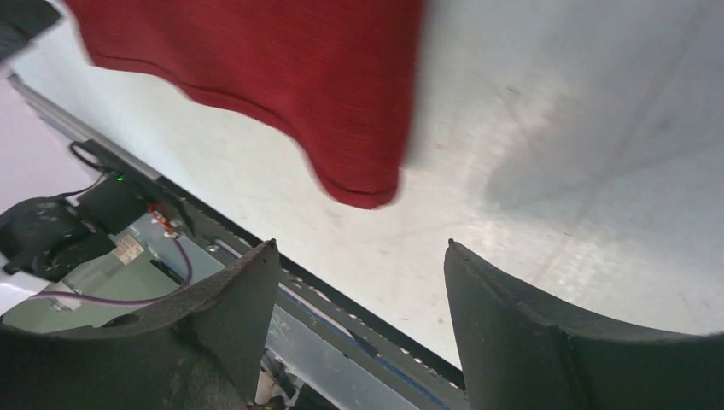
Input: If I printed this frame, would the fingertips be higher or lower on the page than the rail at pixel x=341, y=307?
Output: higher
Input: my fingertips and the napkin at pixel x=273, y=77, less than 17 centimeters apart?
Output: yes
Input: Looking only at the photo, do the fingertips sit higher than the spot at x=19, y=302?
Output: yes
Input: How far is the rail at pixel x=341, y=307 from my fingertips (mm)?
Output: ~201 millimeters
